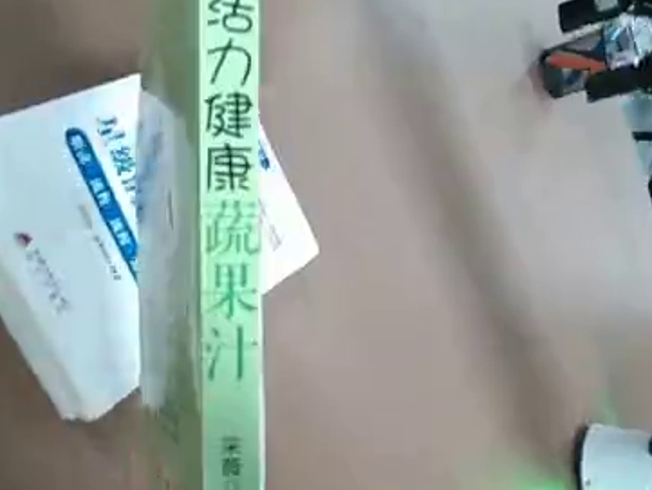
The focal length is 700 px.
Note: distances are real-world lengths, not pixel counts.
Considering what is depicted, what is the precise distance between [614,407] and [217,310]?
1.13 metres

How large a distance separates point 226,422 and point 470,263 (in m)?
0.75

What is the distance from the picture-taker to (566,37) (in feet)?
4.05

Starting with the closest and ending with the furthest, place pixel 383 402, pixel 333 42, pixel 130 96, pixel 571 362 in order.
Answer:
pixel 130 96 → pixel 383 402 → pixel 333 42 → pixel 571 362

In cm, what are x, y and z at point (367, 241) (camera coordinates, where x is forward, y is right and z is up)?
(70.3, 4.0, 0.2)

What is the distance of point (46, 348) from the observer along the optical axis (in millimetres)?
388

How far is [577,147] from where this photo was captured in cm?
120.0

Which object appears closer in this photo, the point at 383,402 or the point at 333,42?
the point at 383,402

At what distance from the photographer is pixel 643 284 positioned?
4.401ft

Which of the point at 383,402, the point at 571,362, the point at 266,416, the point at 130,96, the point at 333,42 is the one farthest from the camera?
the point at 571,362

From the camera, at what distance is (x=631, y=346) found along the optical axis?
48.52 inches

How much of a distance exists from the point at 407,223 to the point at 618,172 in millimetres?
736

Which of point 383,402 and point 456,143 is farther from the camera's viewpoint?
point 456,143

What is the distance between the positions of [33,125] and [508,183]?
70.3cm

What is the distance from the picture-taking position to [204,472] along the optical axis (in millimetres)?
132

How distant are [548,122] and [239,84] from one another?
1061mm

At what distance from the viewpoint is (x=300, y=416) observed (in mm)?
579

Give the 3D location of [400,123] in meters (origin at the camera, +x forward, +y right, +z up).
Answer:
(0.793, 0.079, 0.130)

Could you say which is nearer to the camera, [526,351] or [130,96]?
[130,96]

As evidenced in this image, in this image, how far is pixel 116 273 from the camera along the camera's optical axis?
42.2 cm

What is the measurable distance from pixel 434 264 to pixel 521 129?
347 mm

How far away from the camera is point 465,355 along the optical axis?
31.66 inches

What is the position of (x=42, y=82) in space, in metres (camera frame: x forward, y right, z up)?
(0.462, -0.187, 0.106)
